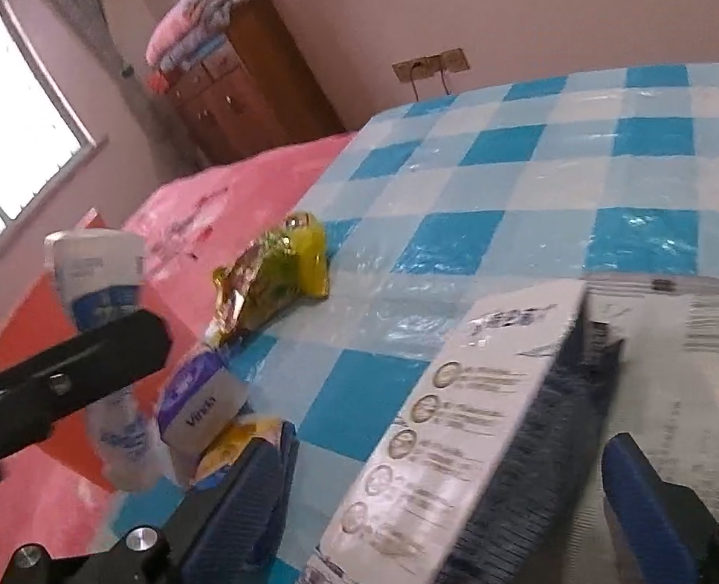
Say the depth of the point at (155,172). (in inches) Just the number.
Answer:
103.5
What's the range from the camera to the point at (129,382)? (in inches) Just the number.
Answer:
4.7
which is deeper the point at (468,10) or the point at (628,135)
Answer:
point at (468,10)
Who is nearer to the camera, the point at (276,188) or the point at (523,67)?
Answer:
point at (276,188)
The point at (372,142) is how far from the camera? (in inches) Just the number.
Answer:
17.6
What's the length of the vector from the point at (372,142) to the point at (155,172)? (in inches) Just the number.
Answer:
103.2
